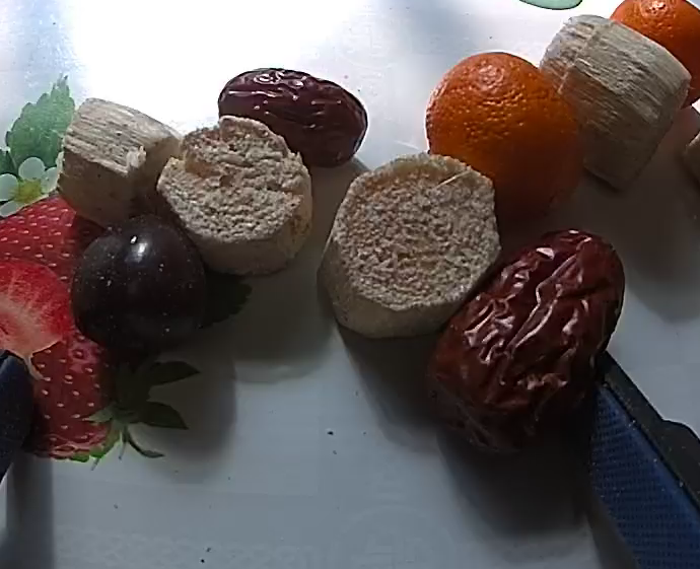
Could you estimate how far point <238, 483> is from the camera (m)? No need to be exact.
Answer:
0.11 m
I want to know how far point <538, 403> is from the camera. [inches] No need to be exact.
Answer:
4 in
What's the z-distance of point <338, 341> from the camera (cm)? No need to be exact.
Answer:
12 cm
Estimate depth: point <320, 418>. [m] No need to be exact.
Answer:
0.12 m
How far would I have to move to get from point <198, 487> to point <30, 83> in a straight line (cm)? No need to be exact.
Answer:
11 cm
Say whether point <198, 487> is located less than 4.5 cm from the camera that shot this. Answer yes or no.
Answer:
no
